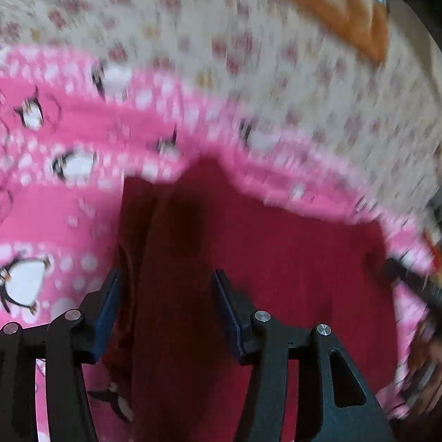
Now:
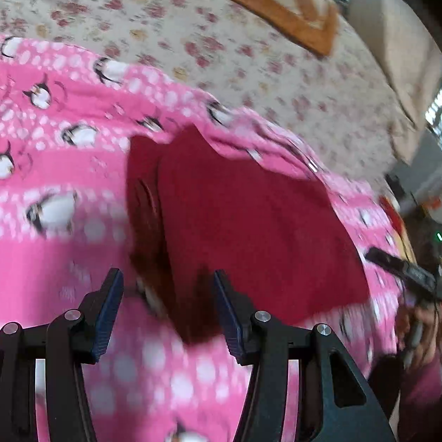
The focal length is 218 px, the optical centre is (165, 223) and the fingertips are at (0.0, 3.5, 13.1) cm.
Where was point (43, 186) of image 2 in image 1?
[17, 242]
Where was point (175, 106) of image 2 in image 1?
[196, 125]
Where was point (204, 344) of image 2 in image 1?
out of view
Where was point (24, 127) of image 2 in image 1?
[10, 154]
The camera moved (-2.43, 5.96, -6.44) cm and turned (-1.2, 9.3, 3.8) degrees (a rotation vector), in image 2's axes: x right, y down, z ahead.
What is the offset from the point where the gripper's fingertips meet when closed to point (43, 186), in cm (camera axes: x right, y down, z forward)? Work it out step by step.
Same point in image 1: (17, 242)
Lens distortion: too large to triangulate
Estimated depth: about 19.6 cm
Right of the camera: about -12.5 cm
Down from the camera: about -3.8 cm
Offset = (right, down, depth) - fingertips = (-12.5, -3.8, 19.6) - (0.0, 3.5, 13.1) = (-12.5, -7.3, 6.5) cm
Would the fingertips close on that exact spot? no
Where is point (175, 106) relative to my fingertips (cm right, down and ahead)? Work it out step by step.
Same point in image 1: (196, 125)
Lens distortion: large, but it has little effect on this depth
With the camera's turn undone = (196, 125) rotated by (1.2, -9.3, -3.8) degrees = (154, 120)
Parallax in x = 154 - 175 = -21 px
Pixels from centre = 154 - 165 = -11 px
Depth = (focal length * move right - pixels from centre * move ahead) / parallax = (218 * (-2.43) - (-11) * (-6.44)) / (-21) = (-529.74 - 70.84) / (-21) = -600.58 / (-21) = 28.6 cm
Right of the camera: about 1.4 cm
Down from the camera: about -17.2 cm
Offset = (right, down, depth) - fingertips = (1.4, -17.2, 28.6) - (0.0, 3.5, 13.1) = (1.4, -20.7, 15.5) cm
Would the fingertips close on that exact spot? no
